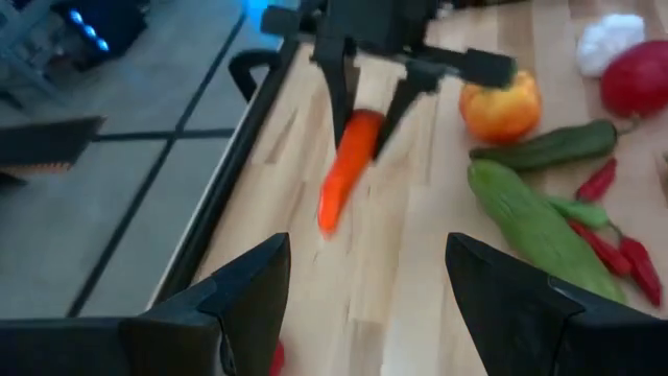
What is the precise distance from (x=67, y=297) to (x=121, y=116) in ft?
4.479

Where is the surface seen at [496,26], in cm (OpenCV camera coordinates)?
(22.3, -23.1, 47.1)

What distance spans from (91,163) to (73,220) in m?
0.460

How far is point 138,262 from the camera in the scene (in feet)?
5.244

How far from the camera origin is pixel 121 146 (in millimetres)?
2212

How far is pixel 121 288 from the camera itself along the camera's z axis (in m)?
1.544

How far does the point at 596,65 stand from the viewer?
36.2 centimetres

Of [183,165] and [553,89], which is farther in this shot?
[183,165]

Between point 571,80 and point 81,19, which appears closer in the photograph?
point 571,80

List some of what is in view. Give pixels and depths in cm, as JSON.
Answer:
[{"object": "carrot", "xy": [344, 166], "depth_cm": 24.1}]

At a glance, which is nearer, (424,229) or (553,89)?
(424,229)

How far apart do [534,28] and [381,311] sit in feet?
1.378

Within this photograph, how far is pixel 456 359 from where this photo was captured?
270 millimetres

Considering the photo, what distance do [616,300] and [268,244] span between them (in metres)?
0.261

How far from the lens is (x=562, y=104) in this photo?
37.0cm

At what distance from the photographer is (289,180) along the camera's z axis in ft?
1.403

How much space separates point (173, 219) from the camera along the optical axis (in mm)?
1685

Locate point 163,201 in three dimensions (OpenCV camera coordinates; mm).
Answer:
(-926, 51, 1790)
